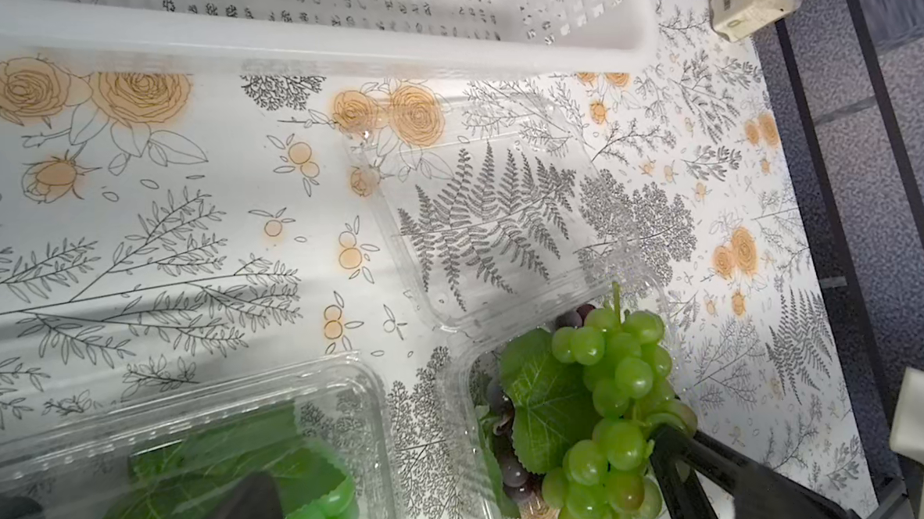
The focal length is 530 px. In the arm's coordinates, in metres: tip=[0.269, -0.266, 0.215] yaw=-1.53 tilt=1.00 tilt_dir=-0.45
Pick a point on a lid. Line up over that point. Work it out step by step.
Lid: at (474, 166)
Going straight down, the gripper lands at: (281, 447)
Offset right in the image ≈ 0.117 m
Offset up in the image ≈ 0.157 m
Image right, in the arm's axes = (cos(yaw), sin(yaw)) = (cos(-1.53), sin(-1.53)) = (0.041, -0.999)
Image up, in the arm's axes = (-sin(yaw), cos(yaw)) = (0.999, 0.041)
Move = offset right · image right + offset up · image up = 0.117 · (0.041, -0.999) + 0.157 · (0.999, 0.041) = (0.162, -0.110) m
Goal = tip + move = (0.269, -0.266) + (0.162, -0.110) = (0.431, -0.376) m
Distance to move = √(0.162² + (-0.110)²) = 0.196 m
Lined up to begin with (within 0.02 m)? 0.196 ≥ 0.02, so no
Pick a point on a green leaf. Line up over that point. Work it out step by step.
Green leaf: at (542, 384)
Going straight down, the gripper lands at: (281, 447)
Offset right in the image ≈ 0.127 m
Offset up in the image ≈ 0.024 m
Image right, in the arm's axes = (cos(yaw), sin(yaw)) = (cos(-1.53), sin(-1.53)) = (0.041, -0.999)
Image up, in the arm's axes = (-sin(yaw), cos(yaw)) = (0.999, 0.041)
Move = offset right · image right + offset up · image up = 0.127 · (0.041, -0.999) + 0.024 · (0.999, 0.041) = (0.029, -0.126) m
Goal = tip + move = (0.269, -0.266) + (0.029, -0.126) = (0.298, -0.392) m
Distance to move = √(0.029² + (-0.126)²) = 0.129 m
Lined up to begin with (within 0.02 m)? 0.129 ≥ 0.02, so no
